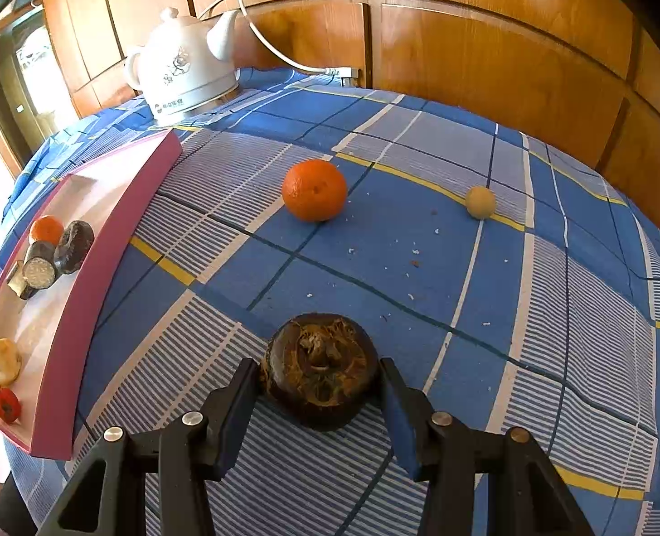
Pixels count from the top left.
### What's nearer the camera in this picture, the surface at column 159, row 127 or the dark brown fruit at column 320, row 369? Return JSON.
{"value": "dark brown fruit at column 320, row 369"}

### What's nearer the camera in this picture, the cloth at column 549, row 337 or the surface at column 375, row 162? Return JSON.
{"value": "cloth at column 549, row 337"}

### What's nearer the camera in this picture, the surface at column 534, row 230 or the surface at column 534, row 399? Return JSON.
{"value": "surface at column 534, row 399"}

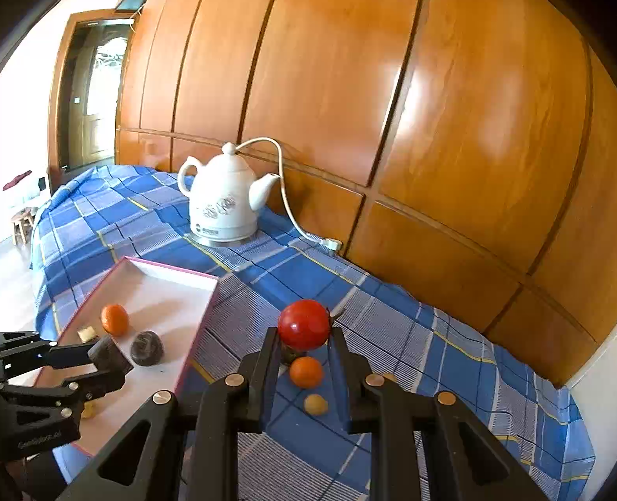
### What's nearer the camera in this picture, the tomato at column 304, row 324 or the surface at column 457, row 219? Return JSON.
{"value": "tomato at column 304, row 324"}

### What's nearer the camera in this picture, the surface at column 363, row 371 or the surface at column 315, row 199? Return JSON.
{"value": "surface at column 363, row 371"}

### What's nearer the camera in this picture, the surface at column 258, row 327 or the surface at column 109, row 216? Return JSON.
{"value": "surface at column 258, row 327"}

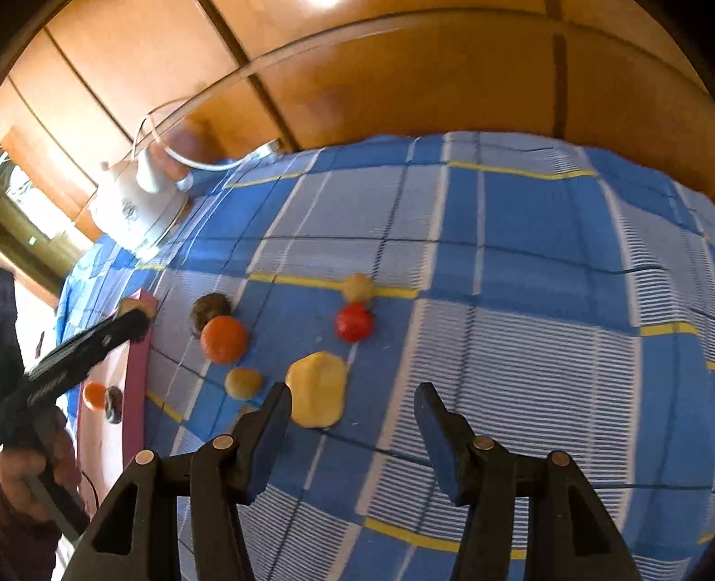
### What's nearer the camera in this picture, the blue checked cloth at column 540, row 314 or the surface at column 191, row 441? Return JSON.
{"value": "blue checked cloth at column 540, row 314"}

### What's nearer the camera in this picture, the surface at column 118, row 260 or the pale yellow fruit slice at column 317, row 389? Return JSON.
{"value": "pale yellow fruit slice at column 317, row 389"}

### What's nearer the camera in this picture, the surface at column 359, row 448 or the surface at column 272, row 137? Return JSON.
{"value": "surface at column 359, row 448"}

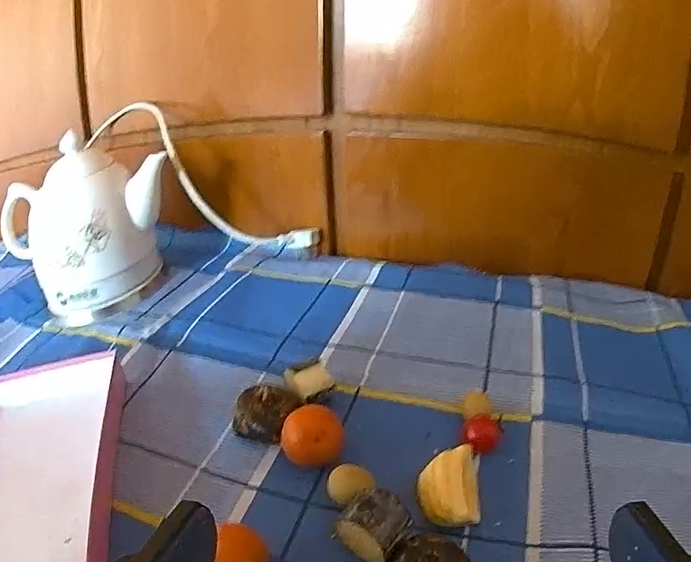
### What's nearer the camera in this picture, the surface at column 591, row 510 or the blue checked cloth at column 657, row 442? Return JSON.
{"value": "surface at column 591, row 510"}

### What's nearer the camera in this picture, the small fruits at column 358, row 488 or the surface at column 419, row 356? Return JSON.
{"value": "small fruits at column 358, row 488"}

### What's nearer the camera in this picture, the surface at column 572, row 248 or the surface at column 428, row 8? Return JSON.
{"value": "surface at column 428, row 8"}

